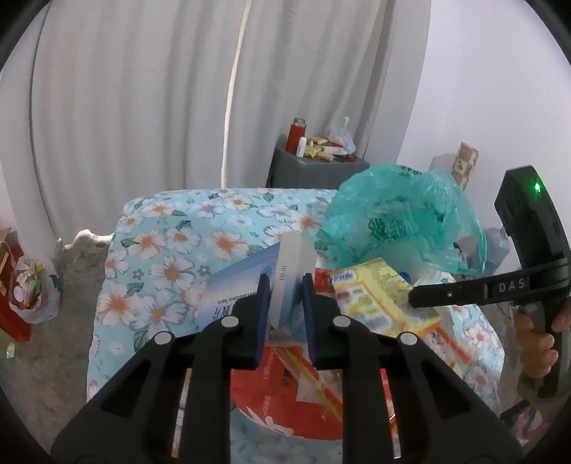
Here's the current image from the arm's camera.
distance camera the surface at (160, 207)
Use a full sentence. The scene depth at the surface at (160, 207) is 36.9 centimeters.
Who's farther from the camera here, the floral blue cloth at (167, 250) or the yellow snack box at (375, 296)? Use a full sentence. From the camera's viewpoint, the farther of the floral blue cloth at (167, 250) and the yellow snack box at (375, 296) is the floral blue cloth.
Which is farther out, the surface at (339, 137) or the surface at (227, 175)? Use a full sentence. In this photo, of the surface at (339, 137) and the surface at (227, 175), the more distant one is the surface at (339, 137).
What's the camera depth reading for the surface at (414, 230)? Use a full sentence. The camera is separated from the surface at (414, 230) by 27.8 centimeters.
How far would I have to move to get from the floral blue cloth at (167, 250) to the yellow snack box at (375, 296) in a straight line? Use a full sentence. The segment joining the floral blue cloth at (167, 250) and the yellow snack box at (375, 296) has a length of 27.6 centimeters.
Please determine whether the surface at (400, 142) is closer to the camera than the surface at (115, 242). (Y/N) N
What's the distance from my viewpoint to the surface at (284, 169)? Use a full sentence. The distance between the lens and the surface at (284, 169) is 112.2 centimeters.
